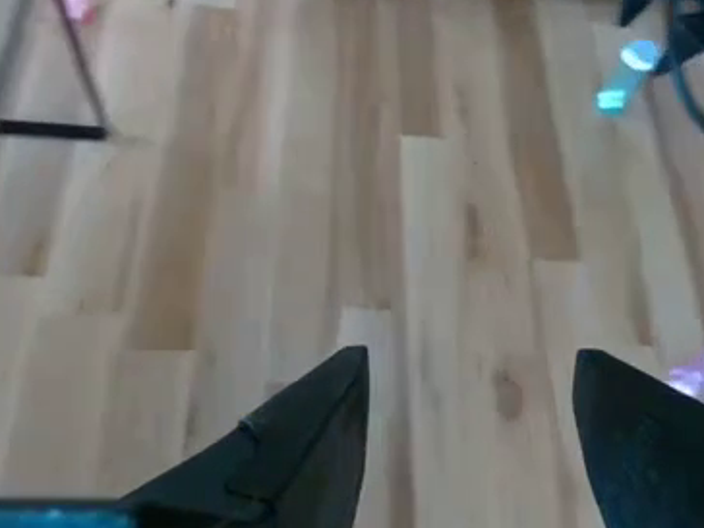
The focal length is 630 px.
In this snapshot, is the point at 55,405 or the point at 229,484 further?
the point at 55,405

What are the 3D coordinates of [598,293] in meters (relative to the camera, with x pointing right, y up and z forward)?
(0.176, -0.021, 0.431)

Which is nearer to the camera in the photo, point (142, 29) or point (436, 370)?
point (436, 370)

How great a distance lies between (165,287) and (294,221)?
0.303 feet

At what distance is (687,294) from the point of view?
1.434 feet

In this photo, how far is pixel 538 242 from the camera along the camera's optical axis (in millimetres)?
444

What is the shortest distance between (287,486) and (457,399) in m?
0.34

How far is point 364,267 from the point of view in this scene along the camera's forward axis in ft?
1.38

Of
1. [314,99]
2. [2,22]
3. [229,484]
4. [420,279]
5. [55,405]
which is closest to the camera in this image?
[229,484]

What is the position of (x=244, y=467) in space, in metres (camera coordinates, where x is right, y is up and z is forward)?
(-0.011, -0.021, 0.066)

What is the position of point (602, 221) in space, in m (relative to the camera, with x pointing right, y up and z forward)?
(0.190, 0.032, 0.458)

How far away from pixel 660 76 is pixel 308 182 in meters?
0.34

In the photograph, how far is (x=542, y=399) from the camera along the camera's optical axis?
1.286 ft

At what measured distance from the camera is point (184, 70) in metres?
0.48

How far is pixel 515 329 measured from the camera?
16.21 inches

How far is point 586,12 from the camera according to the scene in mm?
561

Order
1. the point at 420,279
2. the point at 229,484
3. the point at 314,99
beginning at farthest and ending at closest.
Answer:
the point at 314,99, the point at 420,279, the point at 229,484

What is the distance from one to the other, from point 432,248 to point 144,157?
0.671 feet

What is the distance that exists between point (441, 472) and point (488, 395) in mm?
57

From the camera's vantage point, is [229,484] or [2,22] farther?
[2,22]

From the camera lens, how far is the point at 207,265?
412mm

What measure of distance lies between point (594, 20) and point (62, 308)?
1.627 ft

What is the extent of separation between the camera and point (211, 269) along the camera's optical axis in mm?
410
